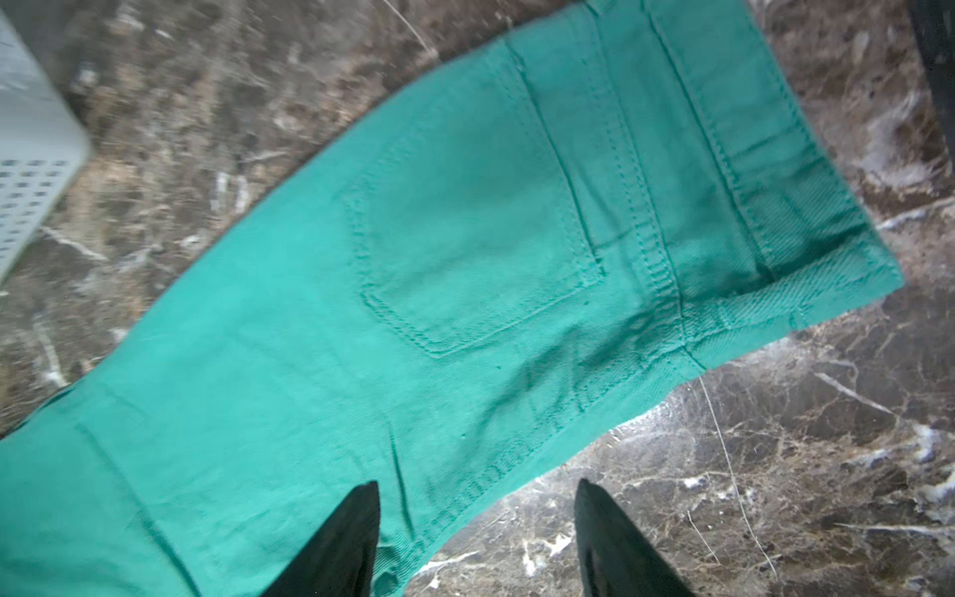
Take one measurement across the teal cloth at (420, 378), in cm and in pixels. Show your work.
True size ≈ 24.4 cm
Endpoints: (295, 174), (495, 499)
Apparent size = √((495 - 295)² + (499 - 174)²) = 382 px
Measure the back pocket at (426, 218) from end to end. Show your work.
True size ≈ 14.0 cm
Endpoints: (355, 249), (558, 161)
Apparent size = √((558 - 355)² + (249 - 161)²) = 221 px
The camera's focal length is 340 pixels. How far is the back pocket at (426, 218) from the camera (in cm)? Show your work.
Depth = focal length × true size / apparent size = 340 × 14.0 / 221 = 21.5 cm
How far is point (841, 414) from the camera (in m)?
0.185
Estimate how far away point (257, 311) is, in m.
0.253
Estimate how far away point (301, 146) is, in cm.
22.6
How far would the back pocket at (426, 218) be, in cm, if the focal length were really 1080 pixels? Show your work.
Depth = focal length × true size / apparent size = 1080 × 14.0 / 221 = 68.4 cm
